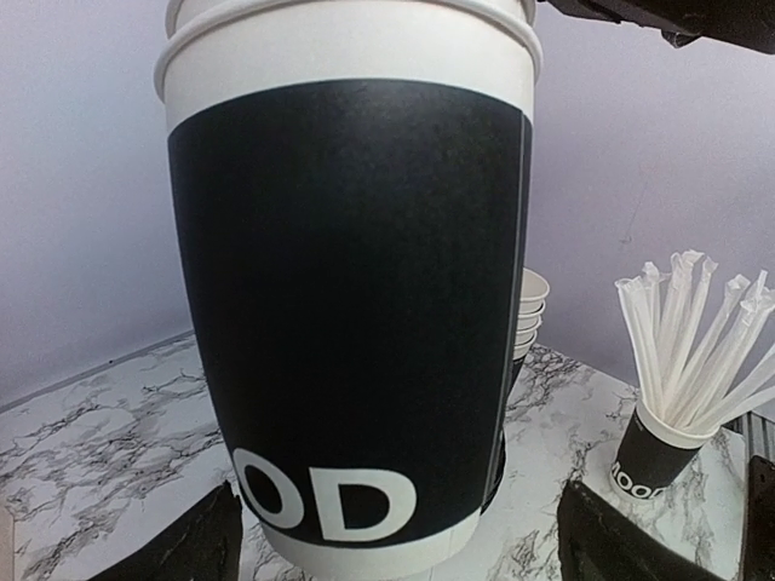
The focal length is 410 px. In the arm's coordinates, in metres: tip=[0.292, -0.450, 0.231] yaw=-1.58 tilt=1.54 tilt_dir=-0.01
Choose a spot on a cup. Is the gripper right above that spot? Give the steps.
Cup: at (348, 139)
Going straight down, the gripper lands at: (398, 511)
Error right in the picture ≈ -0.015 m
Error up in the picture ≈ -0.004 m
Picture right, in the arm's axes = (cos(yaw), sin(yaw)) = (cos(-1.58), sin(-1.58)) = (-0.009, -1.000)
Picture up, in the arm's axes = (-sin(yaw), cos(yaw)) = (1.000, -0.009)
Move = error right × picture right + error up × picture up = -0.015 × (-0.009, -1.000) + (-0.004) × (1.000, -0.009) = (-0.004, 0.015) m
Target = tip + move = (0.292, -0.450) + (-0.004, 0.015) = (0.288, -0.435) m
Distance to move = √((-0.004)² + 0.015²) = 0.016 m
Lined up (within 0.02 m)? 0.016 < 0.02, so yes
